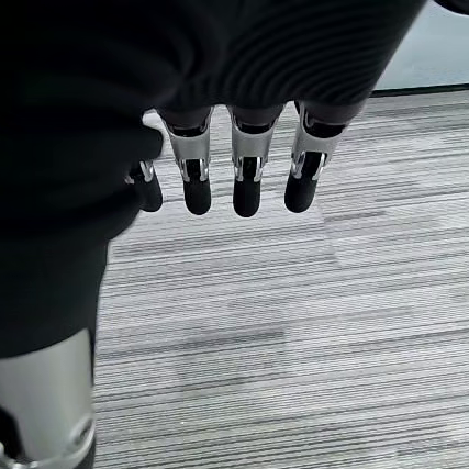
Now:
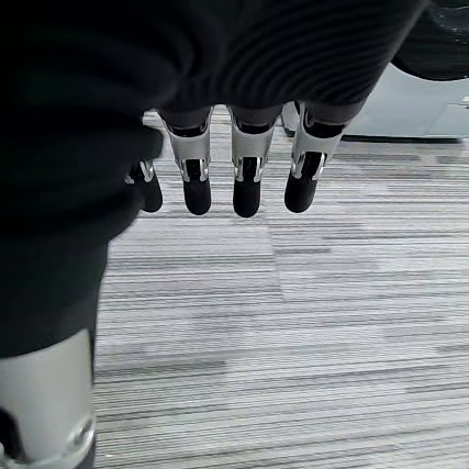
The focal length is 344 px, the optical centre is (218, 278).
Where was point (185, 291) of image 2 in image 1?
[238, 266]
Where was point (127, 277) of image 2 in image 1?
[181, 257]
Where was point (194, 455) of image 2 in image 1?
[263, 420]
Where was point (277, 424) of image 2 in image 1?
[344, 389]
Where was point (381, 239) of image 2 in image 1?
[440, 196]
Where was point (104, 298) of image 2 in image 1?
[163, 278]
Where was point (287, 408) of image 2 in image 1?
[352, 373]
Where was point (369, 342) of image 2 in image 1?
[435, 302]
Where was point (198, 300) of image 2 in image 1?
[251, 274]
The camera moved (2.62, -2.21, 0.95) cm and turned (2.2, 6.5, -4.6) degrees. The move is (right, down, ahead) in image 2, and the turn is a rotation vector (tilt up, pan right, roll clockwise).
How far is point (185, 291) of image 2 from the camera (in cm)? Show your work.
Match in image 1: (238, 266)
Lens distortion: small
Without the rotation = (238, 266) rotated by (-2.2, -6.5, 4.6) degrees = (199, 279)
Disparity in x = 199 - 185 = 14 px
Pixels from centre = 199 - 218 = -19 px
Depth = (focal length * move right - pixels from centre * move ahead) / disparity = (344 * 2.62 - (-19) * 0.95) / 14 = (901.28 - (-18.05)) / 14 = 919.33 / 14 = 65.7 cm
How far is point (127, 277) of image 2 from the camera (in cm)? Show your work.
Match in image 1: (181, 257)
Lens distortion: small
Without the rotation = (181, 257) rotated by (-2.2, -6.5, 4.6) degrees = (142, 265)
Disparity in x = 142 - 127 = 15 px
Pixels from centre = 142 - 218 = -76 px
Depth = (focal length * move right - pixels from centre * move ahead) / disparity = (344 * 2.62 - (-76) * 0.95) / 15 = (901.28 - (-72.2)) / 15 = 973.48 / 15 = 64.9 cm
